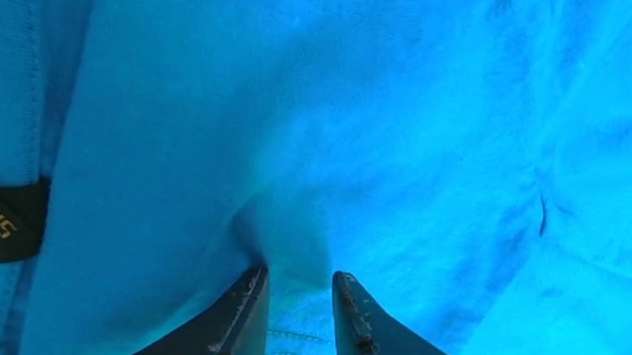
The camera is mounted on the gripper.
Question: How far is it from the fingertips to the blue cloth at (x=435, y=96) in centimeters?
Answer: It's 6.8 cm.

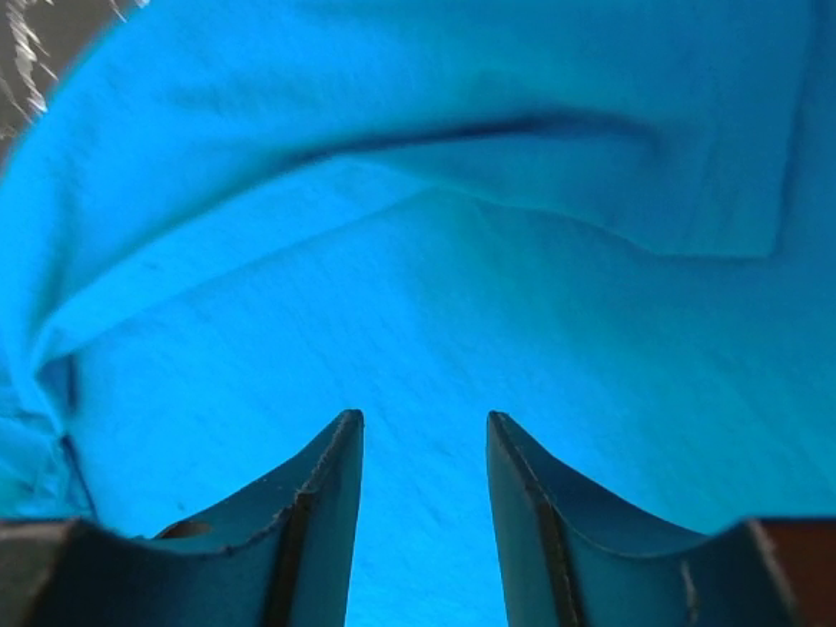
Question: How far is it from the fingertips to the blue cloth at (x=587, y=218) in centimeters?
Answer: It's 7.0 cm.

